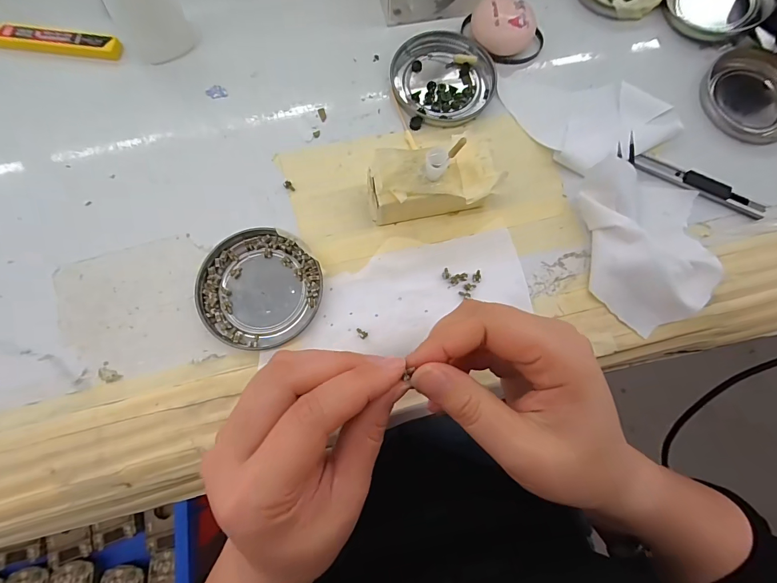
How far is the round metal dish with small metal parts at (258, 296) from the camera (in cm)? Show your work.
Edges: (194, 289), (322, 289)
True size: about 8.5 cm
Size in the image = 322 - 194 = 128 px
Focal length: about 370 px
Depth = focal length * true size / size in the image = 370 * 8.5 / 128 = 24.6 cm
